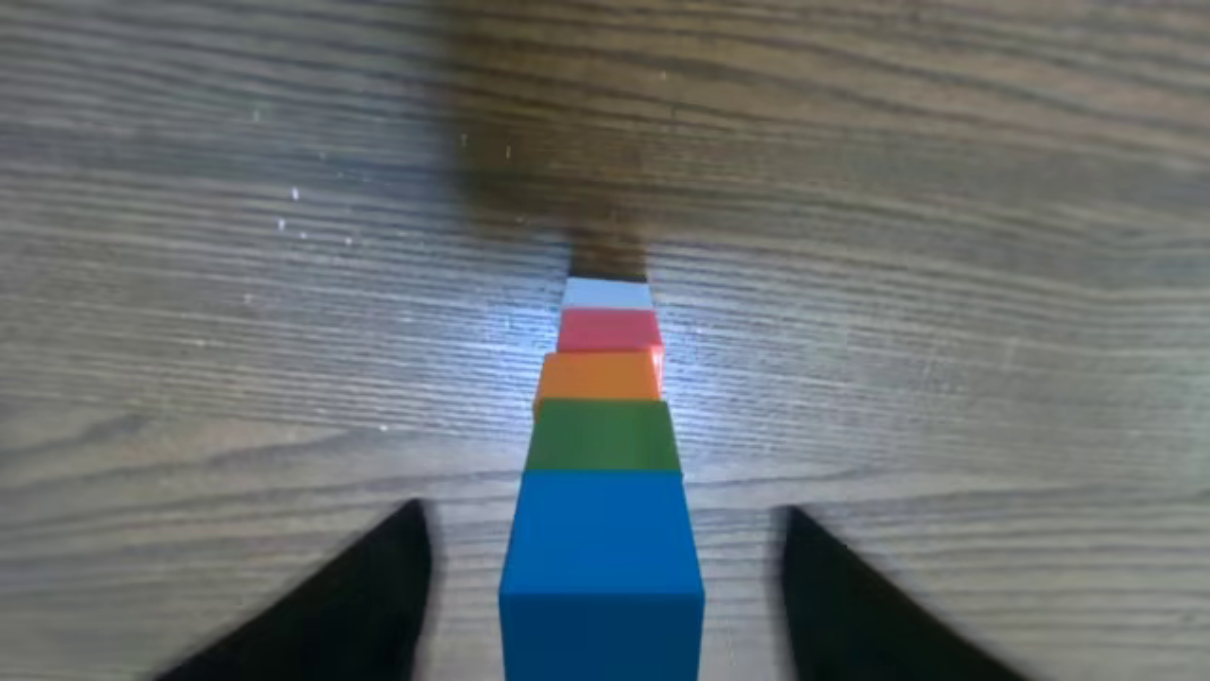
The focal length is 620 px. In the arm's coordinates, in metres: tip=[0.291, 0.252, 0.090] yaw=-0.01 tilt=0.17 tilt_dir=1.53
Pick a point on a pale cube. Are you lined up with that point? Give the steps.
Pale cube: at (605, 294)
Spot straight below the gripper: (604, 537)
Offset right in the picture: about 0.000 m
Offset up in the picture: about 0.017 m
Picture right, in the arm's axes = (cos(yaw), sin(yaw)) = (cos(-0.01), sin(-0.01)) = (1.000, -0.010)
Picture up, in the arm's axes = (-sin(yaw), cos(yaw)) = (0.010, 1.000)
Move = offset right * picture right + offset up * picture up = 0.000 * (1.000, -0.010) + 0.017 * (0.010, 1.000) = (0.000, 0.017) m
Target = tip + move = (0.291, 0.252) + (0.000, 0.017) = (0.291, 0.269) m
Distance to move = sqrt(0.000^2 + 0.017^2) = 0.017 m
Lined up (within 0.02 m)? 0.017 < 0.02, so yes
